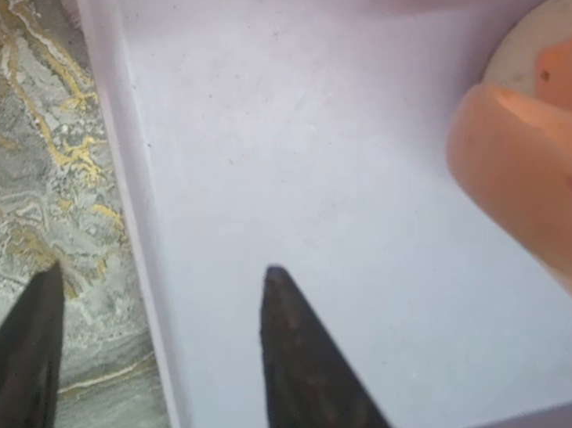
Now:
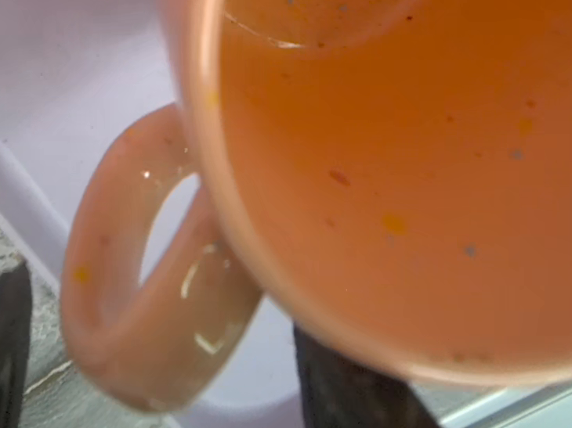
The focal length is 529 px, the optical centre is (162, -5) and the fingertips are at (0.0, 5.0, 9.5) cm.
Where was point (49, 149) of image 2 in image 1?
[184, 165]
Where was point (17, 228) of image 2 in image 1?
[139, 232]
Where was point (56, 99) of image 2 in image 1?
[212, 121]
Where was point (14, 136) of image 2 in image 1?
[159, 140]
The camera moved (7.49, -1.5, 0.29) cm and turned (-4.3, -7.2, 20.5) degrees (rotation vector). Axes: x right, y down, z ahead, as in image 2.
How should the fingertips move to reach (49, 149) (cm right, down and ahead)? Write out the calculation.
In image 1: (184, 165)
Lens distortion: small
Corrected for the turn = (184, 165) rotated by (4.3, 7.2, -20.5) degrees = (300, 96)
Parallax in x = 300 − 49 = 251 px
Pixels from centre = 300 − 162 = 138 px
Depth = (focal length × move right − pixels from centre × move ahead) ÷ parallax = (529 × 7.49 − 138 × 0.29) ÷ 251 = (3962.21 − 40.02) ÷ 251 = 3922.19 ÷ 251 = 15.6 cm
Right of the camera ≈ -3.3 cm
Down from the camera ≈ 4.3 cm
From the fingertips = (right, down, depth) − fingertips = (-3.3, 4.3, 15.6) − (0.0, 5.0, 9.5) = (-3.3, -0.7, 6.1) cm
If I closed now, would that point be between the fingertips? no
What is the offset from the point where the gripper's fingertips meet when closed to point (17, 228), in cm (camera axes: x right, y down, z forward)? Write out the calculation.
In image 1: (139, 232)
Lens distortion: small
Corrected for the turn = (139, 232) rotated by (4.3, 7.2, -20.5) degrees = (280, 171)
Parallax in x = 280 − 17 = 263 px
Pixels from centre = 280 − 162 = 118 px
Depth = (focal length × move right − pixels from centre × move ahead) ÷ parallax = (529 × 7.49 − 118 × 0.29) ÷ 263 = (3962.21 − 34.22) ÷ 263 = 3927.99 ÷ 263 = 14.9 cm
Right of the camera ≈ -4.1 cm
Down from the camera ≈ 6.2 cm
From the fingertips = (right, down, depth) − fingertips = (-4.1, 6.2, 14.9) − (0.0, 5.0, 9.5) = (-4.1, 1.2, 5.4) cm
If I closed now, would that point be between the fingertips? no
